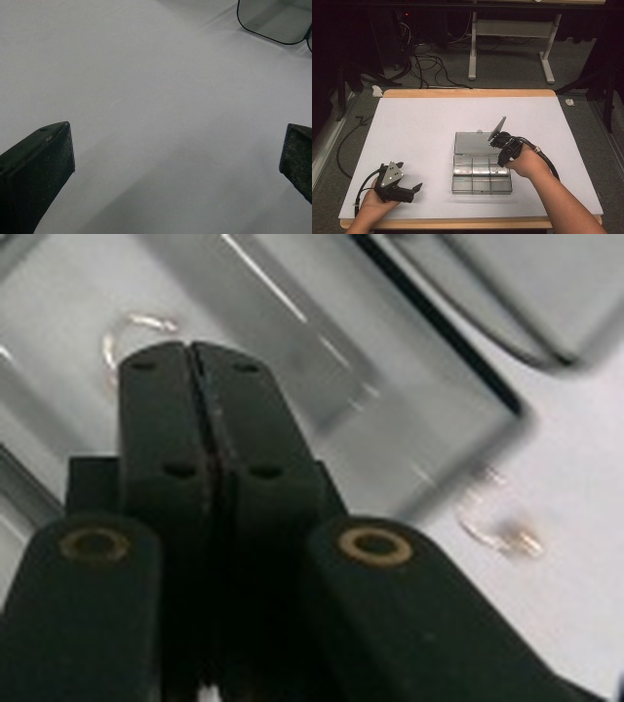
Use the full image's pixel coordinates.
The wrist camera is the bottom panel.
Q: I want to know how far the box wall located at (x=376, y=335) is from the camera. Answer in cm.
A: 15
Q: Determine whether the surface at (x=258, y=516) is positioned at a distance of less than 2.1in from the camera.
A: No
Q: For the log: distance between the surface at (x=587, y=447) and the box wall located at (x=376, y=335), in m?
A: 0.04
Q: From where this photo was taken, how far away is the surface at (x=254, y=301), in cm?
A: 14
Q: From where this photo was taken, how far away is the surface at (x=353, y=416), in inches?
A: 6
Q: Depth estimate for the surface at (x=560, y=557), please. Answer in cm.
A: 16
